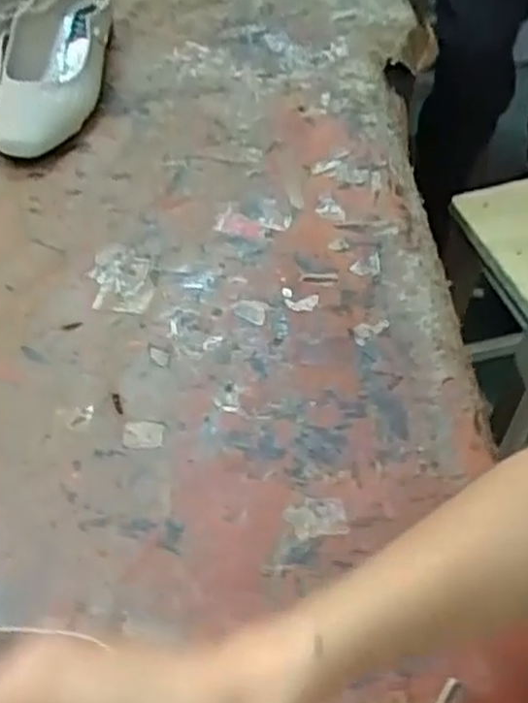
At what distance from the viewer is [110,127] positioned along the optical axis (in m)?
0.767

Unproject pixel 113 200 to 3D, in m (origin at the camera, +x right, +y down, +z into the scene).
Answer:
(-0.136, -0.135, 0.692)

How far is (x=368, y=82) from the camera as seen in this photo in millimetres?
798

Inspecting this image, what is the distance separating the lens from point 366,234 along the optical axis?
64.3 cm

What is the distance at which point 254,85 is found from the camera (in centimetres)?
81.5

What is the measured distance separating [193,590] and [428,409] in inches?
8.06

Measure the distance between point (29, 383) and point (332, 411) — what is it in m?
0.219

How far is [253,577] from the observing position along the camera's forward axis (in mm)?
441

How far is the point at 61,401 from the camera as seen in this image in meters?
0.532

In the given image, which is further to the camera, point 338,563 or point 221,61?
point 221,61

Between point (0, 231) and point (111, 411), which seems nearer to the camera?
point (111, 411)

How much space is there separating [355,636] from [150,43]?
756 mm

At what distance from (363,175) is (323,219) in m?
0.067

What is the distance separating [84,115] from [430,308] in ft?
1.273

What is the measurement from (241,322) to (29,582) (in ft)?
0.823

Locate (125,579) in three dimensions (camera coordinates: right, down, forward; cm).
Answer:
(-8.3, 13.8, 44.1)

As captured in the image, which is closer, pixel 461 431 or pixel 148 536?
pixel 148 536

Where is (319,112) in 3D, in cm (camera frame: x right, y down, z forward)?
(5.3, -23.0, 77.4)

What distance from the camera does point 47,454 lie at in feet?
1.654

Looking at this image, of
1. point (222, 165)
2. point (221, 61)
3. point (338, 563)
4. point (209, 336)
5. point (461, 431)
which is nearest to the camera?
point (338, 563)

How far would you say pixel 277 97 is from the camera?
81.3cm

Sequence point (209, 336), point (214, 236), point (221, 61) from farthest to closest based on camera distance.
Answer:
point (221, 61) → point (214, 236) → point (209, 336)

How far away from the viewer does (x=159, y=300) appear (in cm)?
60.5
